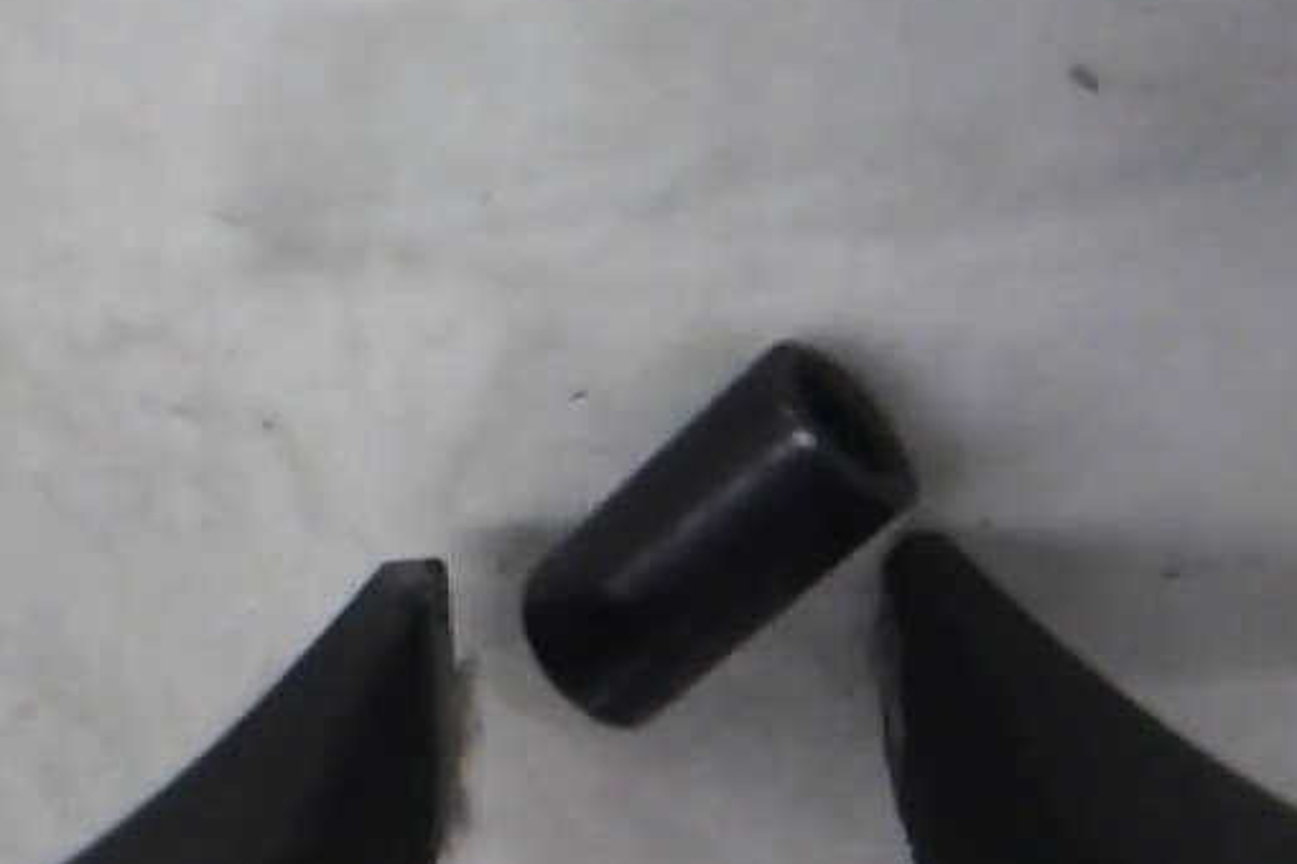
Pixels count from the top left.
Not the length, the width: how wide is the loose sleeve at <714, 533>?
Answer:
About 1.7 cm
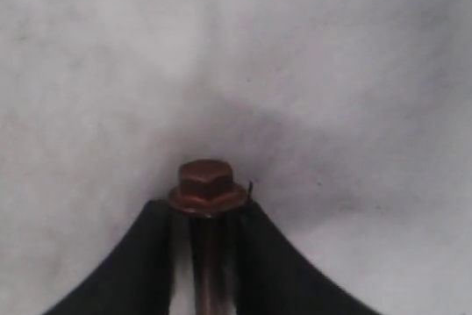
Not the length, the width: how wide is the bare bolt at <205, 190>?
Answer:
About 1.8 cm
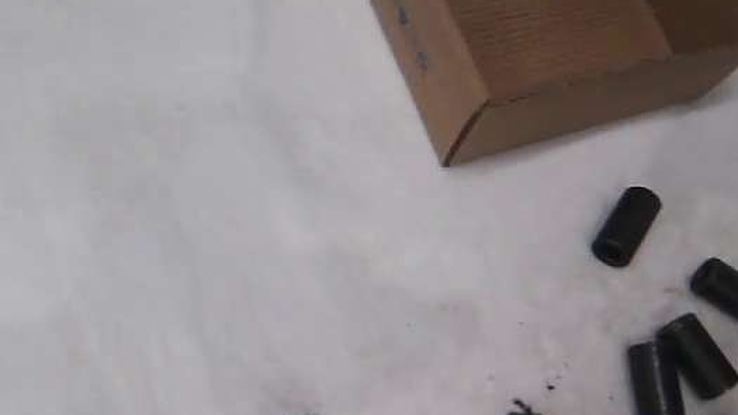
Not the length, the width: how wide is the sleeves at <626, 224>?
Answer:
About 1.8 cm
